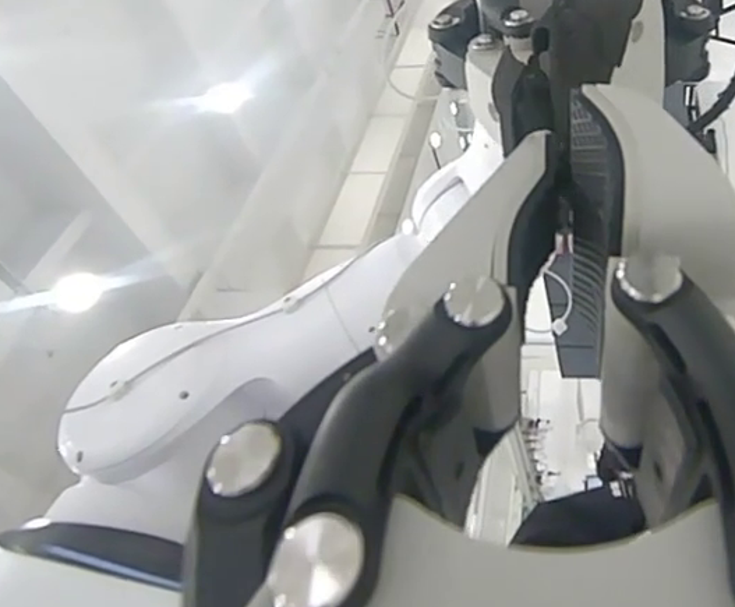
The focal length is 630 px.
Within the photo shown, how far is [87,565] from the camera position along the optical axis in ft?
1.55

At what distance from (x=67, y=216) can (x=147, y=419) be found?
503.3cm

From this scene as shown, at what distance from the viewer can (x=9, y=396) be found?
5.11m

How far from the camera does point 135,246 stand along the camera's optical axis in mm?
5459

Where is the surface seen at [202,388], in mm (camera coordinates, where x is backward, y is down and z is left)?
(-542, 52, 108)

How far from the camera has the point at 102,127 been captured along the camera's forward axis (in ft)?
16.33

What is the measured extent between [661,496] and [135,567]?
451mm

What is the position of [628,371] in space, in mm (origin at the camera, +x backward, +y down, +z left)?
(-86, 10, -36)

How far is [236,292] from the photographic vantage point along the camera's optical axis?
19.734 ft

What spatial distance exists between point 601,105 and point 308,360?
452 mm

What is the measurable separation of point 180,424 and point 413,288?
1.543 feet

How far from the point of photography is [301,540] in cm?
6.9

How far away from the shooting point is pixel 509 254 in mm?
99

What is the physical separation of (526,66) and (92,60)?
17.408 feet

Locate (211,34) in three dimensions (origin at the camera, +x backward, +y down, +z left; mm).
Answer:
(-5349, -2232, 1282)

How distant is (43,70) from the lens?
4.61 m

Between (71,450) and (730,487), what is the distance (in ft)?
1.79

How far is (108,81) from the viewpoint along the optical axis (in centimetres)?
491.3
